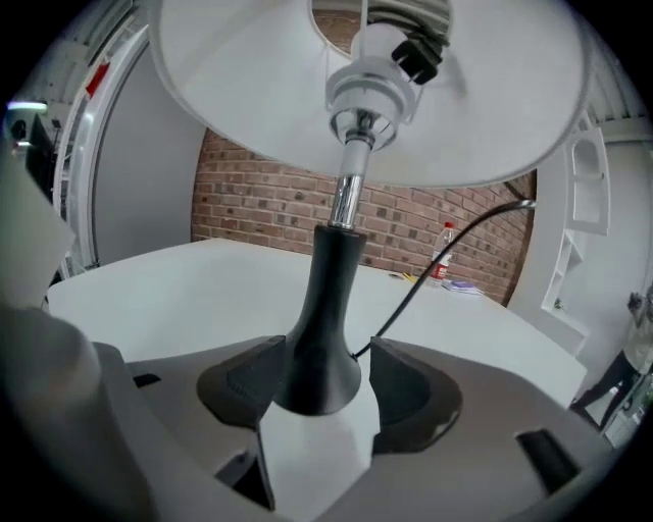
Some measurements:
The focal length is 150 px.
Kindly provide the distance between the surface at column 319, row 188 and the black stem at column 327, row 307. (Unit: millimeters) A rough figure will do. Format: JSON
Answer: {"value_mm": 662}
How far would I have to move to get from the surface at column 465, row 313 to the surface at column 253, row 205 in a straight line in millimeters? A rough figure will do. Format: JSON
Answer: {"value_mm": 912}
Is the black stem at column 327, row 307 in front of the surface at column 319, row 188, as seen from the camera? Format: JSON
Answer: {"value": true}
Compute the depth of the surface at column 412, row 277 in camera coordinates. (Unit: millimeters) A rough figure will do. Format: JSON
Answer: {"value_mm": 540}
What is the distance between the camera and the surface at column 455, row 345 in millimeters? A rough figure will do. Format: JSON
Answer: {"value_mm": 204}
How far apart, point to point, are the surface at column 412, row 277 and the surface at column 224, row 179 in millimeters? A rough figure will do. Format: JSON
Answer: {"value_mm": 980}
